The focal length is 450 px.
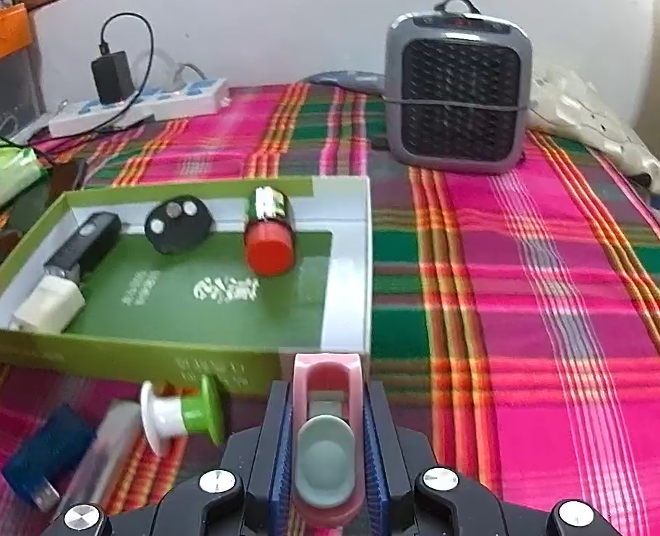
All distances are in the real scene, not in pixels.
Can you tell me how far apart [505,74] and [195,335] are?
0.281m

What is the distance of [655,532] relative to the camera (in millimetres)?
129

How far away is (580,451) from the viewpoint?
0.168 m

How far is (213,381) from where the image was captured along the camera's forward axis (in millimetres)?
183

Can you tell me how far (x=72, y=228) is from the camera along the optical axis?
313mm

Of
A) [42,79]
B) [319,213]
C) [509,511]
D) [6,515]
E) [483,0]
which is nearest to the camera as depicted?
[509,511]

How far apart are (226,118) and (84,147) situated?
0.591ft

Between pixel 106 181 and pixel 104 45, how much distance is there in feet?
0.808

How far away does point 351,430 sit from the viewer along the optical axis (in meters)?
0.108

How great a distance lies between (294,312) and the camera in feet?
0.797

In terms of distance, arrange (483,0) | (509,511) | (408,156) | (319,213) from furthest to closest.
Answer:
1. (483,0)
2. (408,156)
3. (319,213)
4. (509,511)

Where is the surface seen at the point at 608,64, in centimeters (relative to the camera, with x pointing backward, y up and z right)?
(-49.2, 29.2, 39.5)

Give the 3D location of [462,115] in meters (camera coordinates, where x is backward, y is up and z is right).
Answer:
(-0.319, 0.118, 0.102)

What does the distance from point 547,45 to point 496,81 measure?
30.8 centimetres

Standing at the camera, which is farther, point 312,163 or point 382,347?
point 312,163

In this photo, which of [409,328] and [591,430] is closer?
[591,430]

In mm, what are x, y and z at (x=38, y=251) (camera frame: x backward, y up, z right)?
(-273, 14, -211)

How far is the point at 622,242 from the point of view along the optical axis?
0.928 ft

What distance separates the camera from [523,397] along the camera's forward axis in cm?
19.4

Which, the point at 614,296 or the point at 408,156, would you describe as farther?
the point at 408,156

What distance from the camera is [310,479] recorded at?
0.099 metres

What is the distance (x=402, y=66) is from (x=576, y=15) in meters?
0.369

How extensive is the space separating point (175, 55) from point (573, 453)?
66.1 centimetres
